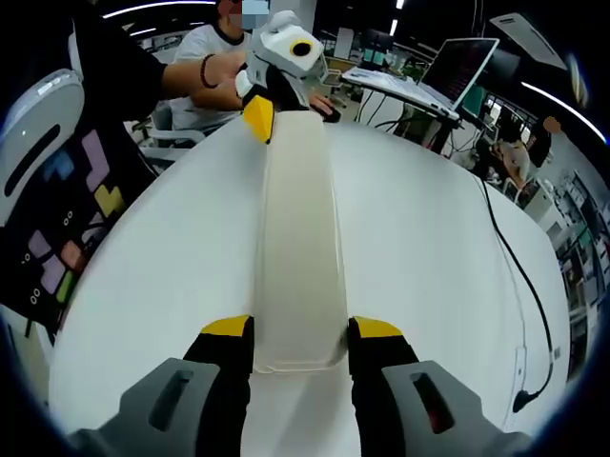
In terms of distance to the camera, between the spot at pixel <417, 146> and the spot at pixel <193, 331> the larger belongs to the spot at pixel <417, 146>.
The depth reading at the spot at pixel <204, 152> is 26.8 cm.
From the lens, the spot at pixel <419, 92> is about 34.7 cm away.
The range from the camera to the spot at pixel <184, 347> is 11.4 cm.
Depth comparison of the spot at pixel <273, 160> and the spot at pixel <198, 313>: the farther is the spot at pixel <273, 160>.
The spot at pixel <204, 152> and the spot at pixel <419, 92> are 49.7 cm apart.
